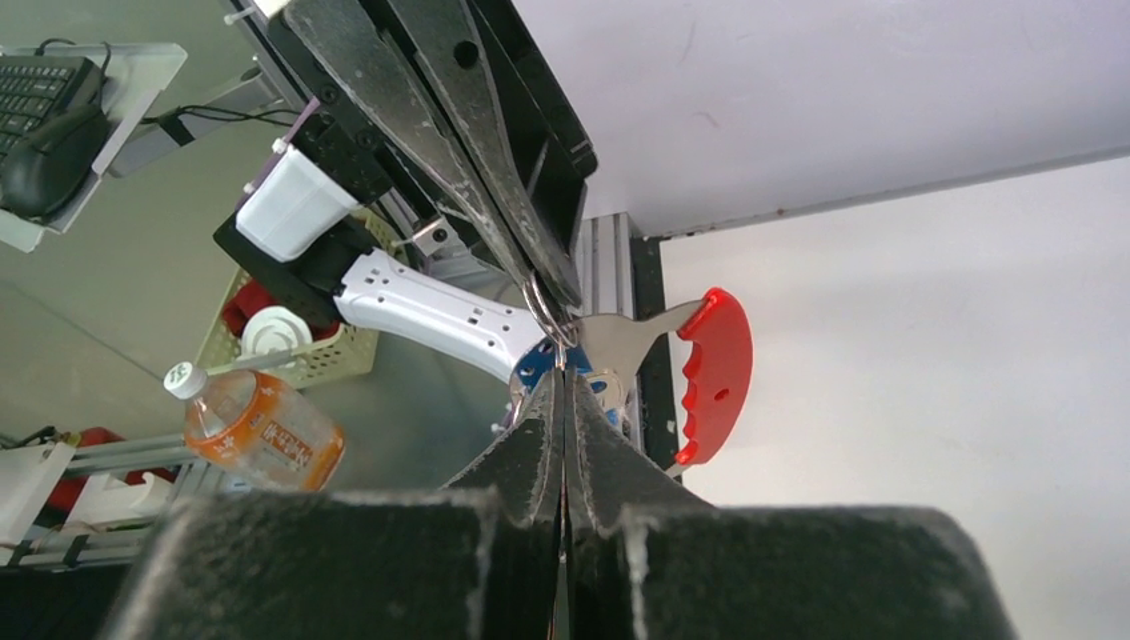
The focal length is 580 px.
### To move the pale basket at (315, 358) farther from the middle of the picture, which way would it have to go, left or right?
left

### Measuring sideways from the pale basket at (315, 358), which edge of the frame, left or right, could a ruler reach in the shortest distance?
left

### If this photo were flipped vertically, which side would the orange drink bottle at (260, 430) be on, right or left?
left

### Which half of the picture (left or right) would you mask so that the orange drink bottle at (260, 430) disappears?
left

